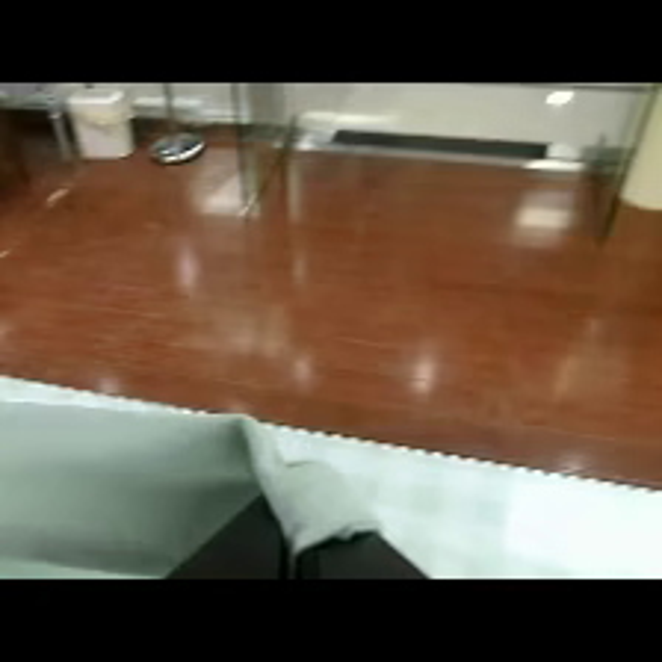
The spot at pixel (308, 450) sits 90.0 cm from the camera.
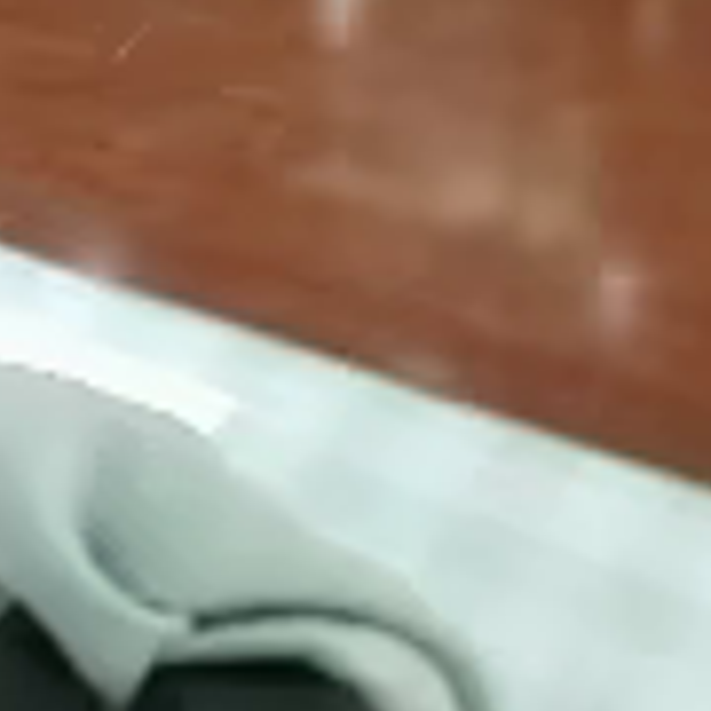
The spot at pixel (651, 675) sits 81.5 cm from the camera.
